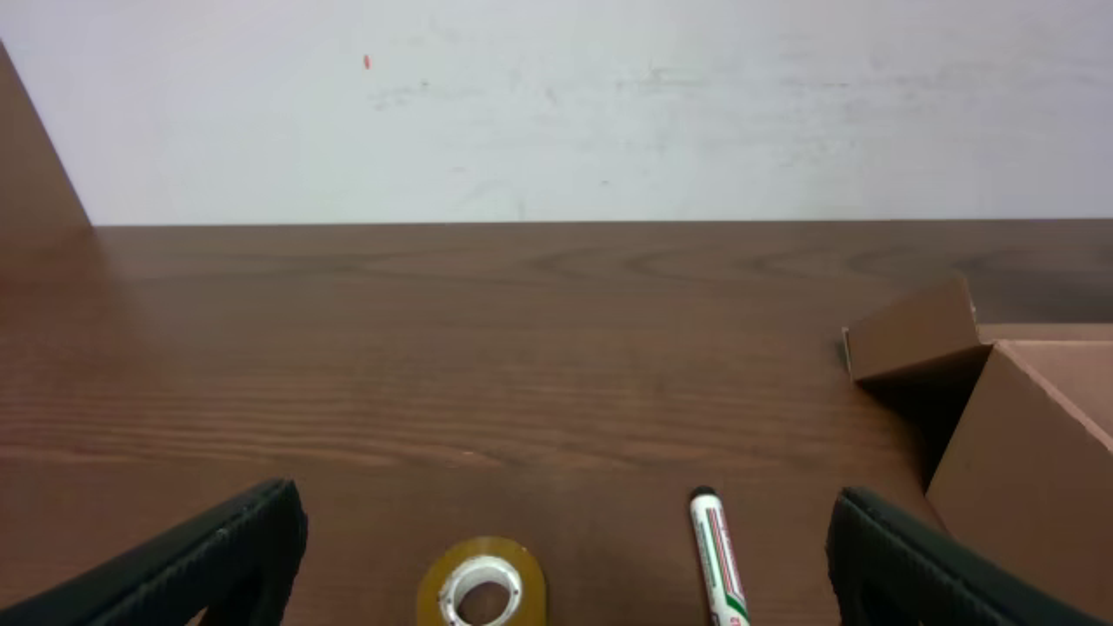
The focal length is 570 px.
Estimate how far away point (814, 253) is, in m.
0.541
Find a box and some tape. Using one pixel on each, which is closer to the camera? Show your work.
Box: at (1021, 479), depth ≈ 22.8 cm
Tape: at (484, 559), depth ≈ 25.2 cm
Depths: 22.8 < 25.2
Closer: box
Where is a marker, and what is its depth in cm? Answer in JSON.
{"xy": [708, 520], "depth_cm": 26.9}
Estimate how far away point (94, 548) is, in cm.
28.1
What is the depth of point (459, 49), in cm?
50.8
